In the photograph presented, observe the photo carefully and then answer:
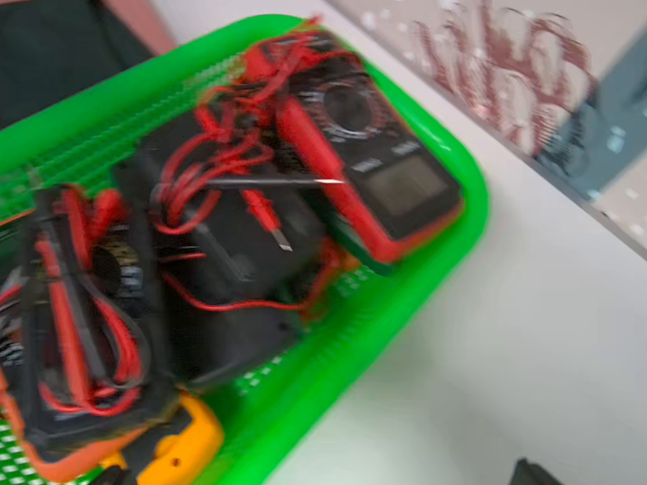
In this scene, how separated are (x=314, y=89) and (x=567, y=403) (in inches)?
12.91

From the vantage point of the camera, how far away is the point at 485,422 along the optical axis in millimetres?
319

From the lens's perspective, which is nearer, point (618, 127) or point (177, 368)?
point (177, 368)

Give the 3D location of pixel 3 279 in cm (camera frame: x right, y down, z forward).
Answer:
(-19.9, 2.2, 24.0)

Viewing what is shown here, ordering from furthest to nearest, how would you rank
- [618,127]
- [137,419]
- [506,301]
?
1. [618,127]
2. [506,301]
3. [137,419]

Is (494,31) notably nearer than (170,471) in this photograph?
No

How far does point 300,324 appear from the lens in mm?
243

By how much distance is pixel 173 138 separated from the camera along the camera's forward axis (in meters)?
0.238

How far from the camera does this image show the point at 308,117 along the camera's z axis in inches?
10.98

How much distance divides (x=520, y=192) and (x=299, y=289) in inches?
12.11

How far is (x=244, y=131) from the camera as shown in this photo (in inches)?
9.45

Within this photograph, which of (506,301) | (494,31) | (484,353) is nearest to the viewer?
(484,353)

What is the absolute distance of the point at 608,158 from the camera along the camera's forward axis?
455mm

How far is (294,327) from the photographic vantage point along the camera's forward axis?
23.8cm

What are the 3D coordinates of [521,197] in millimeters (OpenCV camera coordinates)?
(222, -46, 443)

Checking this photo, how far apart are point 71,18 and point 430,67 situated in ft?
1.407

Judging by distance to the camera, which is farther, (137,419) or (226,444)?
(226,444)

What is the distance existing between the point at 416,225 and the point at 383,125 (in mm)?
83

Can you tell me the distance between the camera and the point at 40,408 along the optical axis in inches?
6.68

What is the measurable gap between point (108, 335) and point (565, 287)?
40.9 centimetres

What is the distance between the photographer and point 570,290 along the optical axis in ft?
1.300

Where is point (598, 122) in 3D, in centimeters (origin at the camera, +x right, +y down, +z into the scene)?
(30.7, -12.4, 44.4)

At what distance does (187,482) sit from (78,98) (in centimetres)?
25.4
